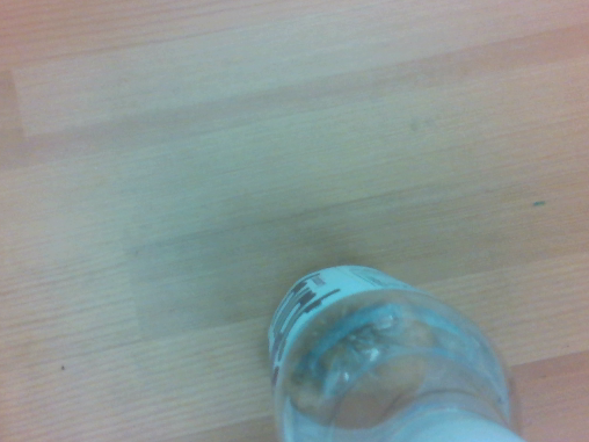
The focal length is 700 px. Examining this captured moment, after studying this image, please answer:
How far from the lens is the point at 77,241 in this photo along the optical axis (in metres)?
0.30

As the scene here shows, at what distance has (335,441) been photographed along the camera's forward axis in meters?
0.16

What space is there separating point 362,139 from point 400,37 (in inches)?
1.92

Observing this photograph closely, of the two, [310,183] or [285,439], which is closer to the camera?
[285,439]

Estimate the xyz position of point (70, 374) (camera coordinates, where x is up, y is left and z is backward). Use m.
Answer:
(-0.066, 0.096, -0.299)

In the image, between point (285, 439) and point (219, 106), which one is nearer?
point (285, 439)

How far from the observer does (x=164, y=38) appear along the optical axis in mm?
307

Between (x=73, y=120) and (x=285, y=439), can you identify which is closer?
(x=285, y=439)

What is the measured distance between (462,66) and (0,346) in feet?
0.77

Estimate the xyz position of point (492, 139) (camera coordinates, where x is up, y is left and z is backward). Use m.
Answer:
(0.036, -0.088, -0.318)

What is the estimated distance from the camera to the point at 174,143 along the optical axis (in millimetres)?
306

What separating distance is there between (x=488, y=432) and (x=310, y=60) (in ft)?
0.72

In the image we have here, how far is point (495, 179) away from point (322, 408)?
183mm

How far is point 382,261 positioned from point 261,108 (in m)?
0.09

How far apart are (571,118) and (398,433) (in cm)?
23.2

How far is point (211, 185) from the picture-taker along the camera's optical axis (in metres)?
0.31

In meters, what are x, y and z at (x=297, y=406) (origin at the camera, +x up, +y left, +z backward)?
(-0.047, -0.001, -0.177)

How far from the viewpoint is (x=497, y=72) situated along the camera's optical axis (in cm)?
31.9

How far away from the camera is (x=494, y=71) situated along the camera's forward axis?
0.32 meters

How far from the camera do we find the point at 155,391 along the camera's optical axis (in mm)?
302

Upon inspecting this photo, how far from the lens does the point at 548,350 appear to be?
0.32m
